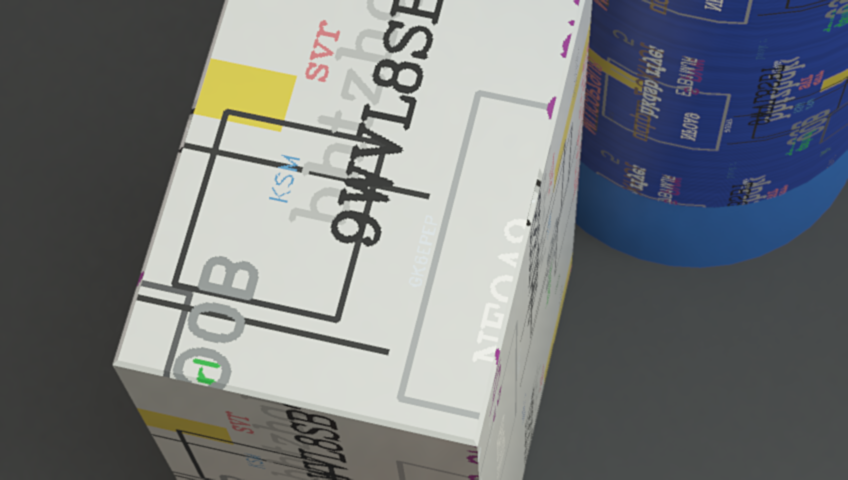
Relative to the camera, the spot at 270,228 sits at a depth of 14.4 in.
Seen from the camera, the spot at 165,143 lies further off than the spot at 786,70 by about 4.8 in.
Seen from the camera, the spot at 712,154 lies at a depth of 18.3 in.
The picture puts the spot at 63,78 at a depth of 21.9 in.
The distance from the camera to the spot at 795,406 is 20.3 in.
The segment joining the spot at 795,406 and the spot at 165,143 has a length of 6.9 in.
